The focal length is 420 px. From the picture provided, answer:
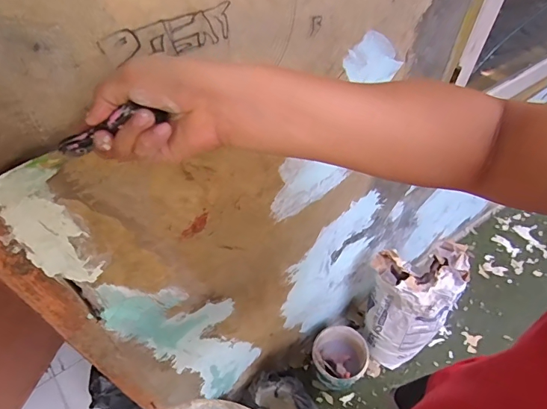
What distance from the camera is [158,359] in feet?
2.709

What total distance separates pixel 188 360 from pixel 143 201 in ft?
1.760

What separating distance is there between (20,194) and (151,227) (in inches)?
7.22

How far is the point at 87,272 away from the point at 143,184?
148mm

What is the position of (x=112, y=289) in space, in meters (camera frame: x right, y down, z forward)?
(-0.232, 0.122, 0.603)

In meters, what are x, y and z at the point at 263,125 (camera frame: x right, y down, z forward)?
(-0.008, -0.060, 0.317)

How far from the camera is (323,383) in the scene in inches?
52.68

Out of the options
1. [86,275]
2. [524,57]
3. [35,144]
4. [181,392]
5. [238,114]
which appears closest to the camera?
[238,114]

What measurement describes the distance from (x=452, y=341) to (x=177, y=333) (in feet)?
3.443

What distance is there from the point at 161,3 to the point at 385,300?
3.179 ft

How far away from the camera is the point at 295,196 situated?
2.375 feet

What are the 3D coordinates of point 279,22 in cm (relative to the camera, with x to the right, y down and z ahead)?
(0.6, -20.1, 46.2)

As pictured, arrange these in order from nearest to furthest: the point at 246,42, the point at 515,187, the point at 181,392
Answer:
1. the point at 515,187
2. the point at 246,42
3. the point at 181,392

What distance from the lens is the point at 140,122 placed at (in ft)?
1.032

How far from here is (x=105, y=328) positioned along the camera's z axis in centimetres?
64.5

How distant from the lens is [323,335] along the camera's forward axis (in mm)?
1295

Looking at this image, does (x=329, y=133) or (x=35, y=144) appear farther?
(x=35, y=144)

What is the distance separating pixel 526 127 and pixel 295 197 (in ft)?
1.372

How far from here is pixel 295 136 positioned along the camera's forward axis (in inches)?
12.89

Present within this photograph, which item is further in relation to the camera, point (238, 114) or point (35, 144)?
point (35, 144)

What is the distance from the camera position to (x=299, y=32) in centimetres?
48.9

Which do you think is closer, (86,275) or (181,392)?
(86,275)

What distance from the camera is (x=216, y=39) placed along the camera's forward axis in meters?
0.430
